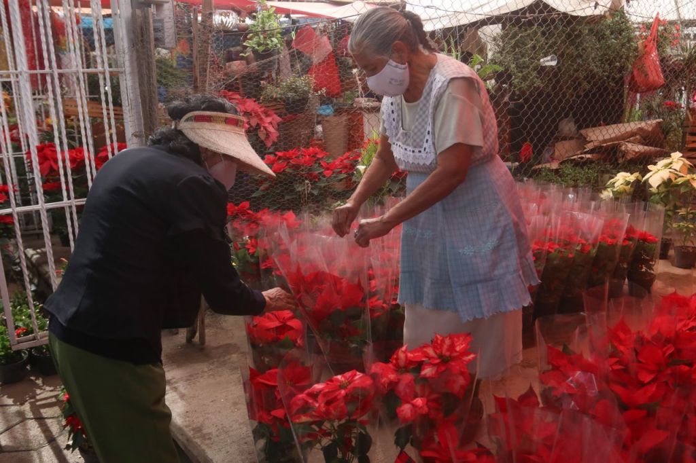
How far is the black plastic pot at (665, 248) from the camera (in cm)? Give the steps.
Edges: (666, 237), (664, 259)
Actual size ≈ 18.7 cm
Size in pixels = √((666 - 664)² + (259 - 237)²) = 22 px
Focal length ≈ 590 px
Depth = focal length × actual size / size in pixels = 590 × 18.7 / 22 = 501.5 cm
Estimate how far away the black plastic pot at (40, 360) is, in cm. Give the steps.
Edges: (38, 346), (44, 376)
Actual size ≈ 17.7 cm
Size in pixels = √((44 - 38)² + (376 - 346)²) = 31 px
Depth = focal length × actual size / size in pixels = 590 × 17.7 / 31 = 336.9 cm
